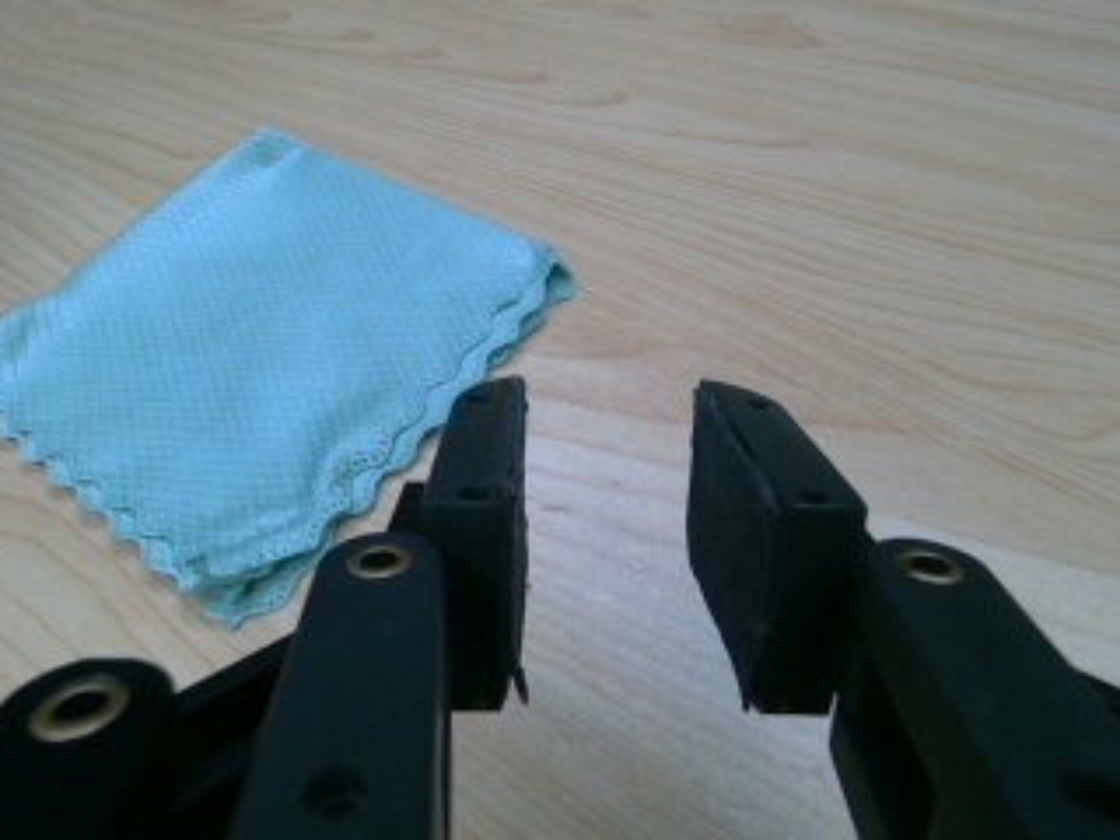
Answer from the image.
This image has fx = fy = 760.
Q1. narrower than 3.9 inches, the teal cloth at [232, 376]? Yes or no?
A1. No

